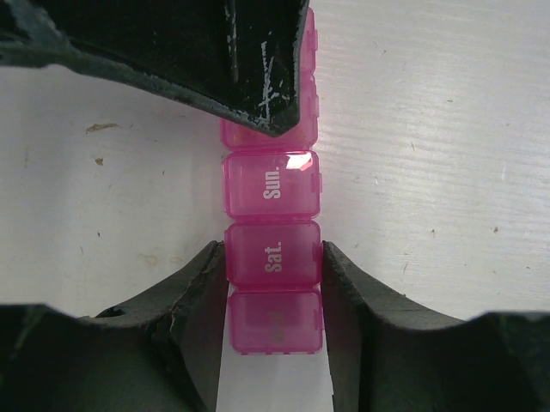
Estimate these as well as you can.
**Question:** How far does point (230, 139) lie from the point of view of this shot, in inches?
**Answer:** about 5.4 in

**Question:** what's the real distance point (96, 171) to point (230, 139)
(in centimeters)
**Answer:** about 7.3 cm

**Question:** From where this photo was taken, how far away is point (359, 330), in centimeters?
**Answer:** about 7.5 cm

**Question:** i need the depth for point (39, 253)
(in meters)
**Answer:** about 0.165 m

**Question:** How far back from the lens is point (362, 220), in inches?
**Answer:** about 6.2 in

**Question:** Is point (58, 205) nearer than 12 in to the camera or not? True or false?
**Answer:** true

